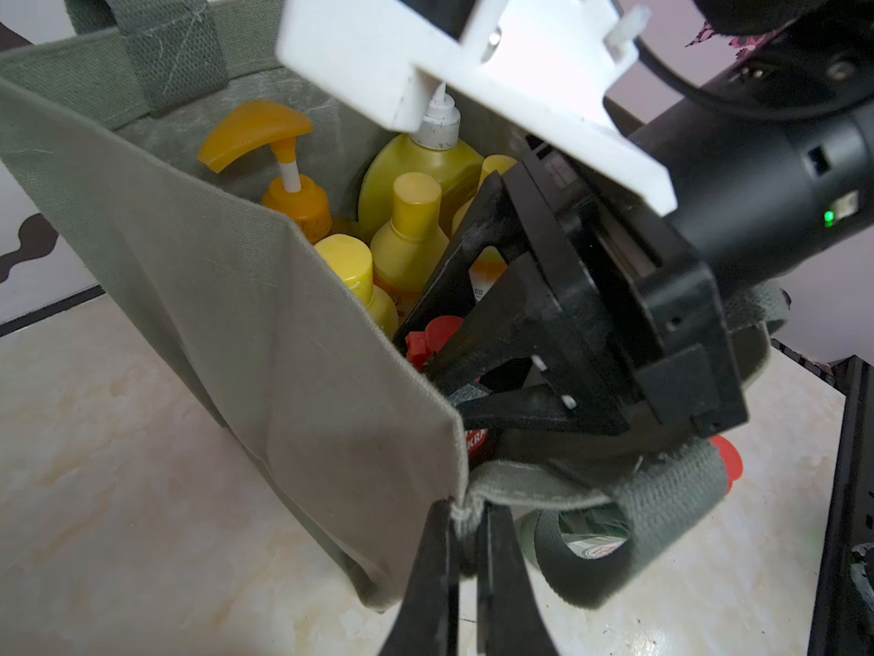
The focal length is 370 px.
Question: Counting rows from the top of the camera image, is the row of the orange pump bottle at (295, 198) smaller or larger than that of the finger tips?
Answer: smaller

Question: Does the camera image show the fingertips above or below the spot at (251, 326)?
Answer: below

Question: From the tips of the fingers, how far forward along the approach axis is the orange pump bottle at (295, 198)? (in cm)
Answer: 14.6 cm

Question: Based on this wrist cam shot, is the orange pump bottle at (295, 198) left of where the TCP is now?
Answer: yes

